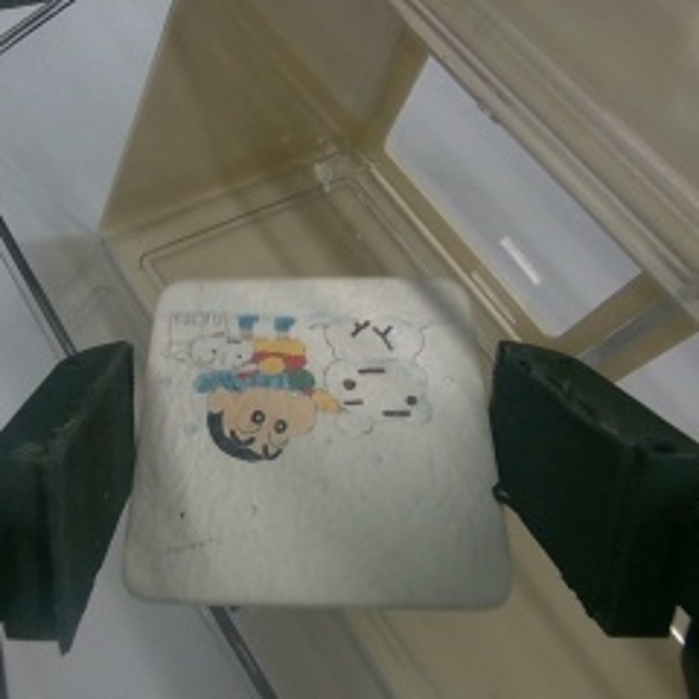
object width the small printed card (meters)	0.048
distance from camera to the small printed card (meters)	0.083
